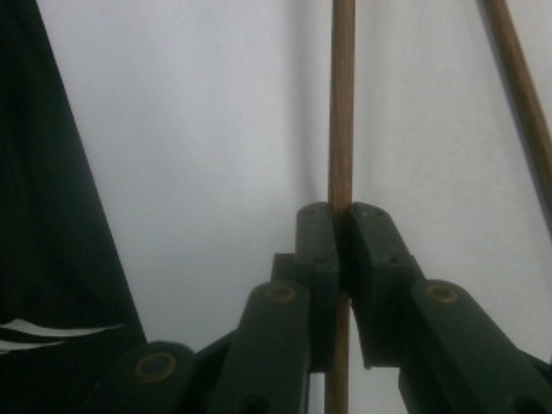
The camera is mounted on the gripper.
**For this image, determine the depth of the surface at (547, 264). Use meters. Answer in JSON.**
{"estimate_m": 0.130}

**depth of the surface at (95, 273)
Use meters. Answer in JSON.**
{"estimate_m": 0.173}

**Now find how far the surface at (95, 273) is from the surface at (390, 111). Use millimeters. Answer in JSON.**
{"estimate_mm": 142}

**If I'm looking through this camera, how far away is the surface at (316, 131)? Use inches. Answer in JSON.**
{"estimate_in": 5.0}

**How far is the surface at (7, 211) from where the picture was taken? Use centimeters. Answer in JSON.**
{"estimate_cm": 16.6}

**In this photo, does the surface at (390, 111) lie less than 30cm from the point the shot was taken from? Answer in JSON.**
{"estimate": true}

